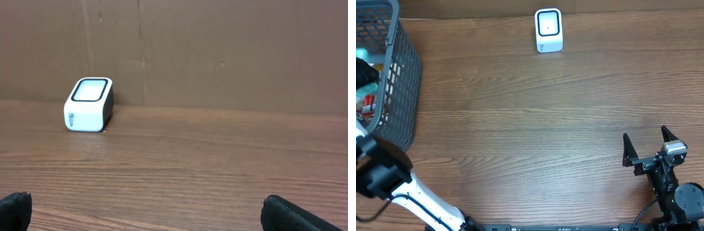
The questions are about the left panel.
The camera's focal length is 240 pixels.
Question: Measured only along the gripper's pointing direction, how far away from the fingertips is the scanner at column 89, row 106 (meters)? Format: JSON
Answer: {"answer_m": 0.402}

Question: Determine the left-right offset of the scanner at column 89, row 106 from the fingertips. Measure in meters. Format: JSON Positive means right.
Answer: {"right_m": -0.123}

